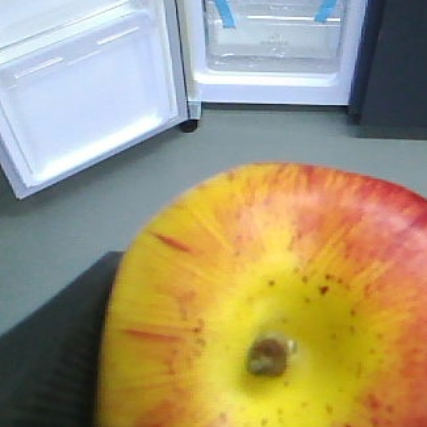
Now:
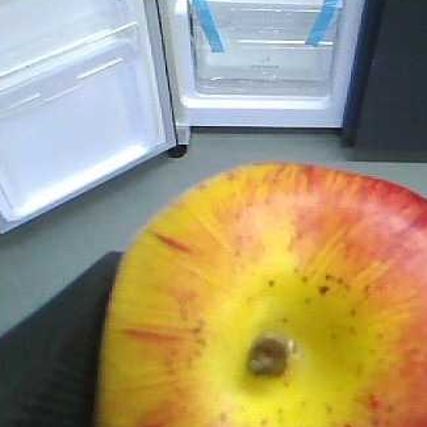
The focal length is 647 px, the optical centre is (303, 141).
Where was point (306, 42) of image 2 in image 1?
[315, 19]
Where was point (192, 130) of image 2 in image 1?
[203, 106]
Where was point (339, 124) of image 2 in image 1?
[346, 101]
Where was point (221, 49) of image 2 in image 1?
[232, 24]
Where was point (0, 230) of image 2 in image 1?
[20, 195]
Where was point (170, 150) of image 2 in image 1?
[181, 124]
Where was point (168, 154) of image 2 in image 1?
[180, 128]
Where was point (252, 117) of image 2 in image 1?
[262, 94]
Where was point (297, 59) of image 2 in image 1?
[306, 37]
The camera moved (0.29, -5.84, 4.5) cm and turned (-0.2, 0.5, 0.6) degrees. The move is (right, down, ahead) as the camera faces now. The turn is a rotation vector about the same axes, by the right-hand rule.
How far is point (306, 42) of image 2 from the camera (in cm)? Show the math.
Match in image 1: (315, 19)
Lens distortion: small
Without the rotation = (315, 19) rotated by (0.2, -0.5, -0.6) degrees = (308, 17)
Disparity in y = 17 - 42 = -25 px
Pixels from centre = 17 - 141 = -124 px
Depth = (focal length * move down - pixels from centre * move ahead) / disparity = (647 * (-5.84) - (-124) * 4.5) / (-25) = (-3778.48 - (-558)) / (-25) = -3220.48 / (-25) = 128.8 cm
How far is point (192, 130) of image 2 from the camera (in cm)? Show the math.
Match in image 1: (203, 106)
Lens distortion: small
Without the rotation = (203, 106) rotated by (0.2, -0.5, -0.6) degrees = (197, 105)
Disparity in y = 105 - 130 = -25 px
Pixels from centre = 105 - 141 = -36 px
Depth = (focal length * move down - pixels from centre * move ahead) / disparity = (647 * (-5.84) - (-36) * 4.5) / (-25) = (-3778.48 - (-162)) / (-25) = -3616.48 / (-25) = 144.7 cm
